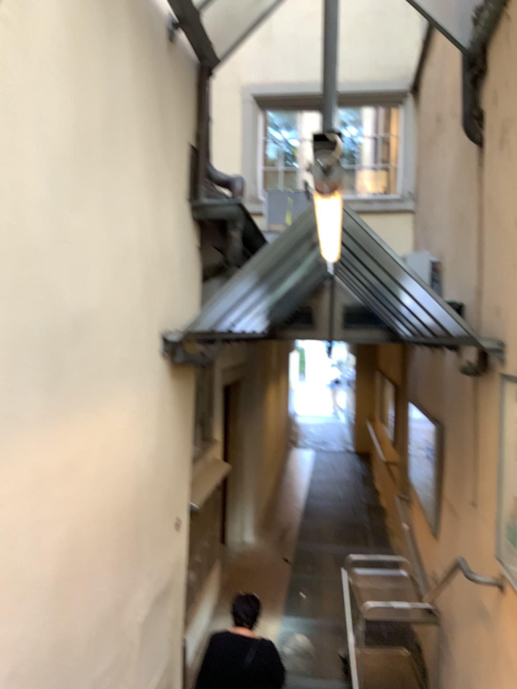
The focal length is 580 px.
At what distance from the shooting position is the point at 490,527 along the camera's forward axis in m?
2.94

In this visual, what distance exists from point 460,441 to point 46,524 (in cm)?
255

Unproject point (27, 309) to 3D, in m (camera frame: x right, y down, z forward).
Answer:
(-0.75, -0.11, 1.87)

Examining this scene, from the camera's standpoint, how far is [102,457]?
2.51 meters

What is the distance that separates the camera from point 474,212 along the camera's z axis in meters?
3.51

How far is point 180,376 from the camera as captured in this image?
12.2 ft

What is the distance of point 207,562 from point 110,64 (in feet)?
13.0

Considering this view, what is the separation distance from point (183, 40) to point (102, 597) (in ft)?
9.67

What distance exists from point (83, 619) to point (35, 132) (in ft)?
6.17

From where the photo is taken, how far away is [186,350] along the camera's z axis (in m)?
3.54

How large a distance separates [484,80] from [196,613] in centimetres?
407

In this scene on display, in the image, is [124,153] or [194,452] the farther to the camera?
[194,452]

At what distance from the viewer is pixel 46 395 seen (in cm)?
201

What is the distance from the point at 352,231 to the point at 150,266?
4.04 ft

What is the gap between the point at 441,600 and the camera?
4012mm

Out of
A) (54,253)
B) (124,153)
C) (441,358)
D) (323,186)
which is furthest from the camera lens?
(441,358)

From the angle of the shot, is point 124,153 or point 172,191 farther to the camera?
point 172,191

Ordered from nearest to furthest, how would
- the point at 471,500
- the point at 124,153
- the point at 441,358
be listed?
the point at 124,153, the point at 471,500, the point at 441,358

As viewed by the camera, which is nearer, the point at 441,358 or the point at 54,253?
the point at 54,253

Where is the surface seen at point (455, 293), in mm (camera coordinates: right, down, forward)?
(1322, -332, 3918)

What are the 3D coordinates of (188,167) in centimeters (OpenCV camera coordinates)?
(-45, -110, 364)

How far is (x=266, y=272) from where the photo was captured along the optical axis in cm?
371

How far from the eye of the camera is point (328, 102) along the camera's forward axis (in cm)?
122
